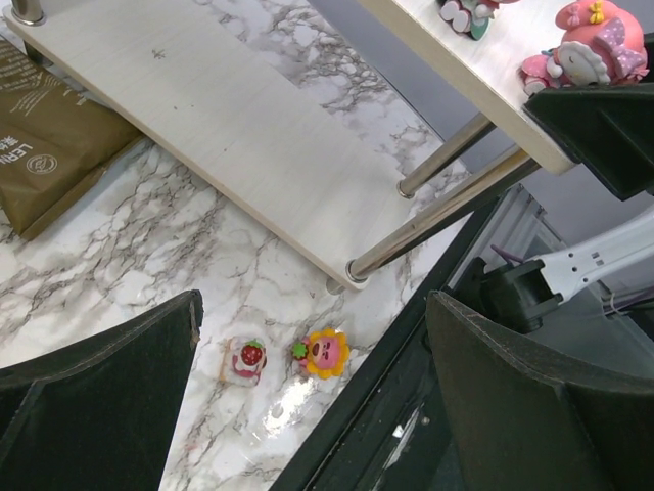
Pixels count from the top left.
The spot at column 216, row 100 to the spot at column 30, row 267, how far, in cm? Somewhere around 27.7 cm.
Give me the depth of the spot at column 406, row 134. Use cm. The spot at column 406, row 134 sits about 71.8 cm away.
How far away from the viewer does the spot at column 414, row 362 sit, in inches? Around 21.8 in.
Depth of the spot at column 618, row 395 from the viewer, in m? The camera is 0.052 m from the spot at column 618, row 395.
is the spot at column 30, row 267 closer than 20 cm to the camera No.
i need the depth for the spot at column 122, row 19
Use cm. Estimated at 47.9 cm.
